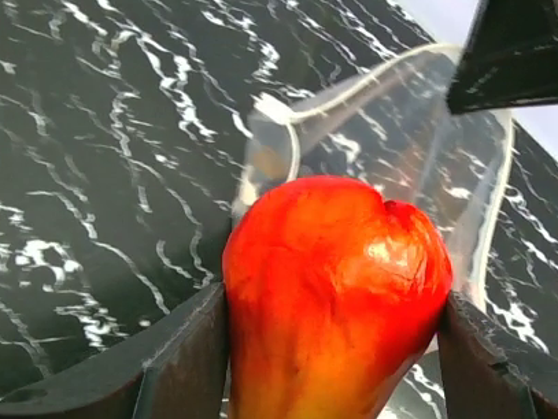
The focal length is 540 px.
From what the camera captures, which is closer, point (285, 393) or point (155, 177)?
point (285, 393)

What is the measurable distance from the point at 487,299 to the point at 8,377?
41.5cm

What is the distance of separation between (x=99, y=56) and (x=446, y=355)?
1.717 feet

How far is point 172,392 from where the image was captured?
9.4 centimetres

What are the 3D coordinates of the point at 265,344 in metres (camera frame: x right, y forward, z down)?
(-0.003, 0.123, 0.031)

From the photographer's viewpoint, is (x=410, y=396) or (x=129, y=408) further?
(x=410, y=396)

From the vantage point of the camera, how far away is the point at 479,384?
90 mm

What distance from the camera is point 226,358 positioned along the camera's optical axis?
0.432 ft

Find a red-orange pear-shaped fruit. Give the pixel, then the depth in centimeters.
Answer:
(331, 316), 11.5 centimeters

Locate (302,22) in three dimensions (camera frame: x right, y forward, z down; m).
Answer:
(0.031, 0.679, -0.233)

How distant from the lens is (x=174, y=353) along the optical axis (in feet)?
0.320

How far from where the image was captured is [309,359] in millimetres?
118

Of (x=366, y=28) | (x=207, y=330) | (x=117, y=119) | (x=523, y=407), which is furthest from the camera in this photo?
(x=366, y=28)

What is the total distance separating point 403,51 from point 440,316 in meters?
0.637

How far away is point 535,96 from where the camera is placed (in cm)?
23.6

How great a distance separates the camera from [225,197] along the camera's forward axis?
0.504 m

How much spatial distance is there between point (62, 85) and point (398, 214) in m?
0.480

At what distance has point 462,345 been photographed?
10.3 centimetres
